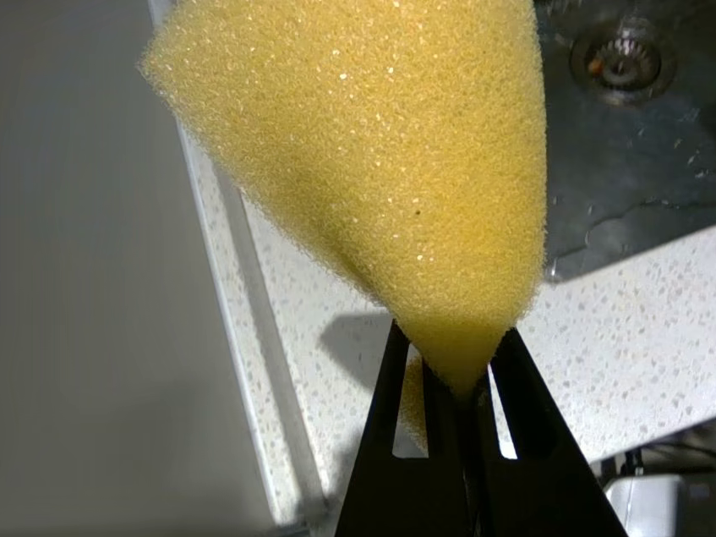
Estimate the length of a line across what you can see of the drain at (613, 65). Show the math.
Actual size ≈ 11.3 cm
Endpoints: (574, 76), (671, 49)
Apparent size = √((671 − 574)² + (76 − 49)²) = 101 px
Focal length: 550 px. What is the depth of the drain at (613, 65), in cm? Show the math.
Depth = focal length × actual size ÷ apparent size = 550 × 11.3 ÷ 101 = 61.5 cm
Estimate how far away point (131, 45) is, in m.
0.422
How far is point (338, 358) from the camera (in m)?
0.325
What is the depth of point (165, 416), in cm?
30.1
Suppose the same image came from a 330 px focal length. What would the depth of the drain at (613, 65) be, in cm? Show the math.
Depth = focal length × actual size ÷ apparent size = 330 × 11.3 ÷ 101 = 36.9 cm
